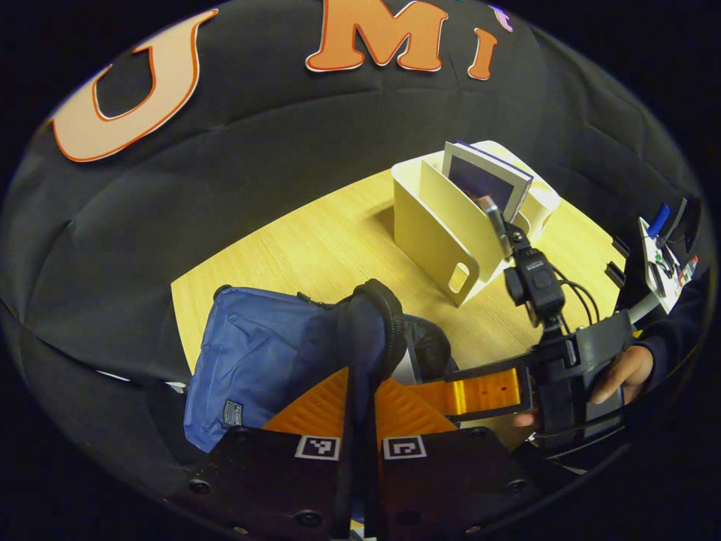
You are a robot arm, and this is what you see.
Input: Depth of the bookshelf at (435, 240) from the viewer, in cm?
Output: It's 39.8cm away.
Input: i need the depth for point (378, 361)
I need it in cm.
Output: Point (378, 361) sits about 13.6cm away.
Input: Tell me how far into the scene point (272, 266) sits, measured from the camera. I need it in cm.
Output: It's about 54.3cm away.
Input: Which is nearer to us in this shot, point (462, 308) or point (389, 208)?
Output: Point (462, 308), by the look of it.
